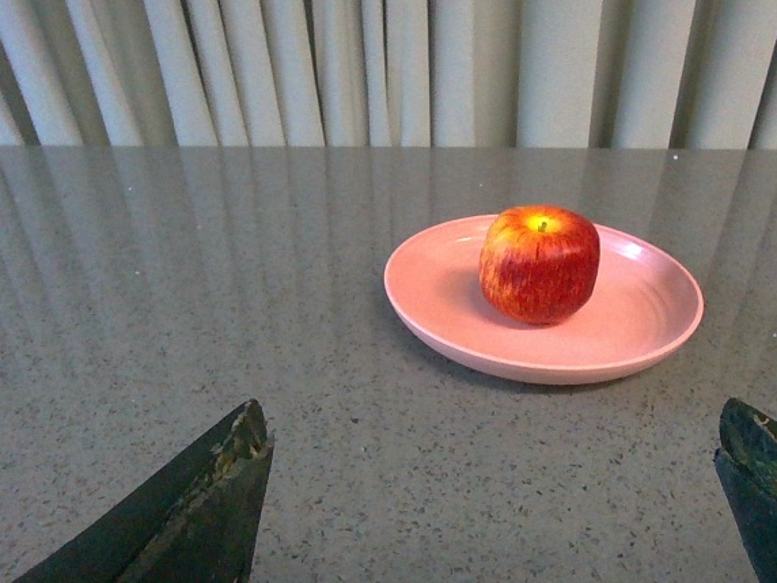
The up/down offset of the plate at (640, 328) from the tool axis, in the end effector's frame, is 11.4 cm down.
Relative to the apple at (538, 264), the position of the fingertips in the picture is lower.
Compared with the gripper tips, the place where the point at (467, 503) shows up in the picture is lower.
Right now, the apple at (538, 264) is 20.2 cm from the gripper tips.
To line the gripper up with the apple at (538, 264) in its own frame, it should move 4.8 cm right and 6.4 cm down.
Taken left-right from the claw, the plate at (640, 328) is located 11.7 cm right.
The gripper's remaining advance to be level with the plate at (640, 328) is 19.7 cm.
